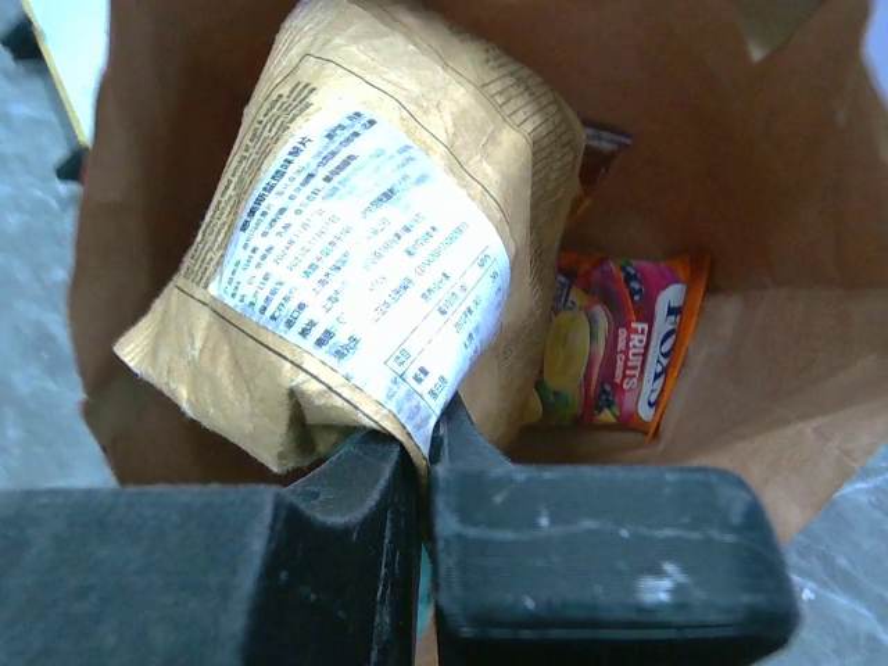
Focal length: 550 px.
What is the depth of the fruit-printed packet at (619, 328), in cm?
37.0
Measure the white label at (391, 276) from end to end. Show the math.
Actual size ≈ 6.4 cm
Edges: (262, 180), (486, 346)
Size in pixels = √((486 − 262)² + (346 − 180)²) = 279 px
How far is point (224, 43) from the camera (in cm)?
18.1
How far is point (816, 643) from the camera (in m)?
0.35
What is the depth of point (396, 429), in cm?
10.1
